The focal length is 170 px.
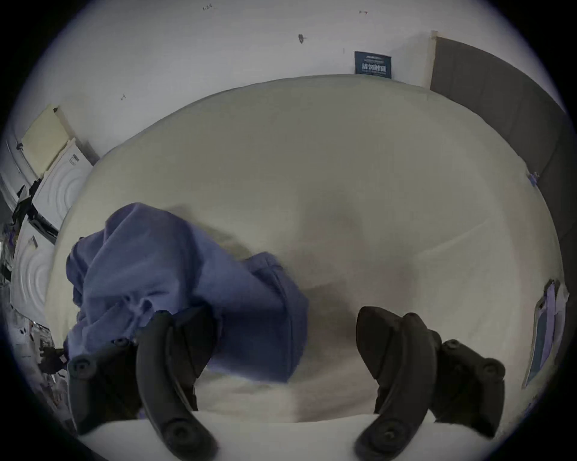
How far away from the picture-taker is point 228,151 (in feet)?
0.760

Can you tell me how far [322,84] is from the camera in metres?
0.400

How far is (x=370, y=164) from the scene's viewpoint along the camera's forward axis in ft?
0.589

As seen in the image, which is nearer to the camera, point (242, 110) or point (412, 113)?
point (412, 113)

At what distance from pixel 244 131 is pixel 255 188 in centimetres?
15.9

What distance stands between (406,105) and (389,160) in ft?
0.910

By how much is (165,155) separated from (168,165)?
67 millimetres

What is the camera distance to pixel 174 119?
1.597 ft

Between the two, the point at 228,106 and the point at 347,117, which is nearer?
the point at 347,117

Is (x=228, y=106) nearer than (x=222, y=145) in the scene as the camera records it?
No

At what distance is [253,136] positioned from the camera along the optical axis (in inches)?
9.61

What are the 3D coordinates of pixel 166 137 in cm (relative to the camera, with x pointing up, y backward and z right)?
(27.5, -36.6, -35.8)

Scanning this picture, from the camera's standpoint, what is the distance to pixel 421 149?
0.618ft

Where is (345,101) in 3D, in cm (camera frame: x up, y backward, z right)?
(28.1, -28.9, 12.3)

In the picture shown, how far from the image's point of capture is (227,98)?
0.470 metres

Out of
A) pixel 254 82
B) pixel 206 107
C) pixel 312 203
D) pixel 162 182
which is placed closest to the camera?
pixel 312 203

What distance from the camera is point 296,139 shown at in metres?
0.219

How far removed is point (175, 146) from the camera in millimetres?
297

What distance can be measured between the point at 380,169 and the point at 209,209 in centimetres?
20.4

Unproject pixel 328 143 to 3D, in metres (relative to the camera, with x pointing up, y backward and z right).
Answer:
(0.116, -0.204, 0.054)

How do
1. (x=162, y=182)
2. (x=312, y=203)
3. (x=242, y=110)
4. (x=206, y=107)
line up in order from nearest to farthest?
(x=312, y=203), (x=162, y=182), (x=242, y=110), (x=206, y=107)

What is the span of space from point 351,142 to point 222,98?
589 millimetres

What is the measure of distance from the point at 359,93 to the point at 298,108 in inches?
7.93
